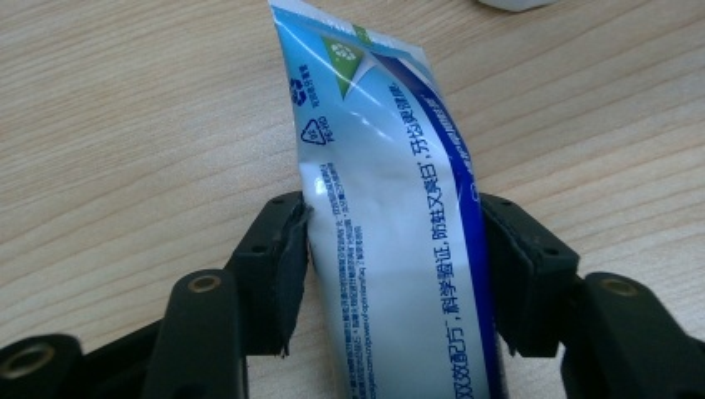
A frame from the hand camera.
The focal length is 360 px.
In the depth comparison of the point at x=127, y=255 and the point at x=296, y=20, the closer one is the point at x=296, y=20.
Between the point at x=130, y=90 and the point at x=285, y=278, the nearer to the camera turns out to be the point at x=285, y=278.
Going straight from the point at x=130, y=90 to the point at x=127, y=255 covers 0.061 m.
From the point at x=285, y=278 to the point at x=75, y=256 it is 0.101 m.
